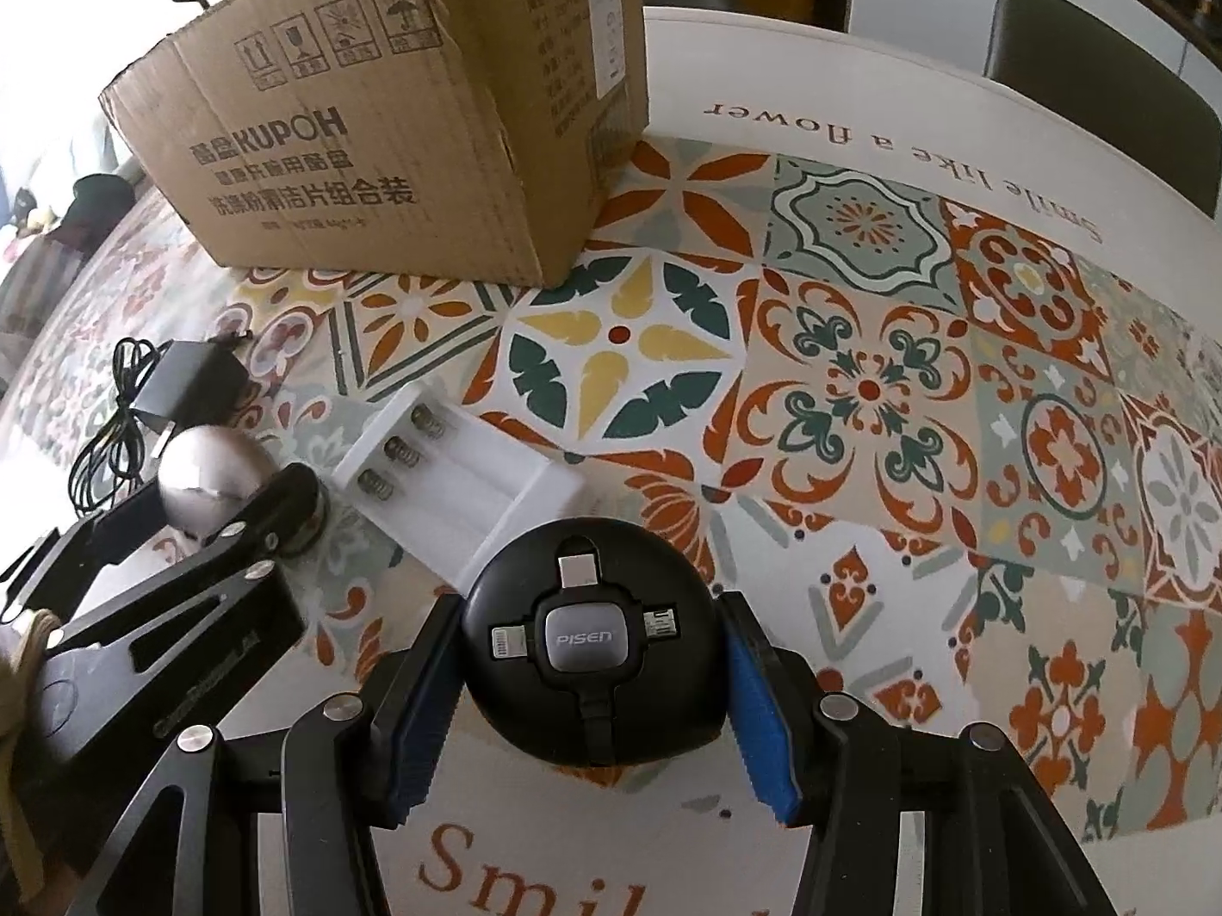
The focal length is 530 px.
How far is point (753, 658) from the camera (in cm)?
9.0
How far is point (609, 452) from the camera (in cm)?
16.7
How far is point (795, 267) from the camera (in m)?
0.193
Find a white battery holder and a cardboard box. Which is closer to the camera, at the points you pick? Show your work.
White battery holder: pixel (450, 485), depth ≈ 15.7 cm
Cardboard box: pixel (421, 97), depth ≈ 12.4 cm
Comparison: 12.4 < 15.7
Closer to the camera: cardboard box
